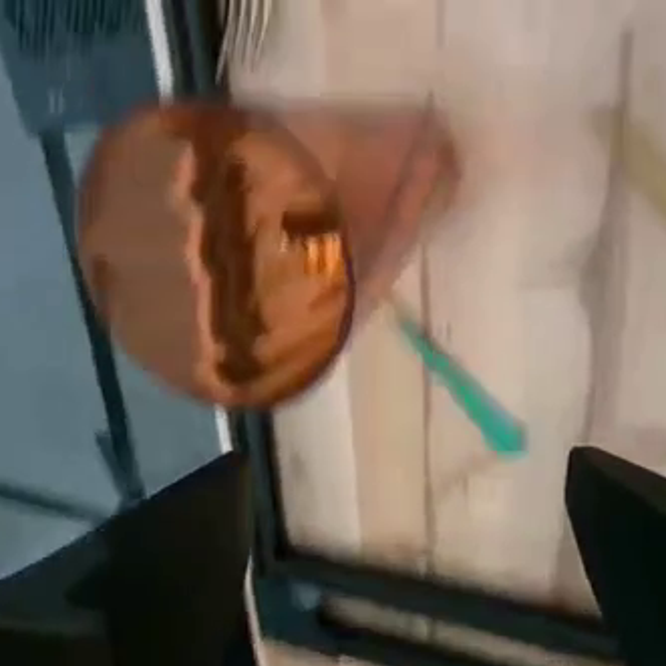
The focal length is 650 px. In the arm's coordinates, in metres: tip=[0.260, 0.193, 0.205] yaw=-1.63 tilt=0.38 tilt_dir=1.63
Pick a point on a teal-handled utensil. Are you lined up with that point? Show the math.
Teal-handled utensil: pixel (502, 429)
Spot straight below the gripper: (555, 242)
Offset right in the picture: about -0.016 m
Offset up in the picture: about -0.099 m
Picture right, in the arm's axes = (cos(yaw), sin(yaw)) = (cos(-1.63), sin(-1.63)) = (-0.059, -0.998)
Picture up, in the arm's axes = (-sin(yaw), cos(yaw)) = (0.998, -0.059)
Move = offset right * picture right + offset up * picture up = -0.016 * (-0.059, -0.998) + (-0.099) * (0.998, -0.059) = (-0.098, 0.022) m
New position = tip + move = (0.260, 0.193) + (-0.098, 0.022) = (0.162, 0.215) m
Distance to move = sqrt((-0.098)^2 + 0.022^2) = 0.100 m
Lined up (within 0.02 m)? 0.100 >= 0.02, so no
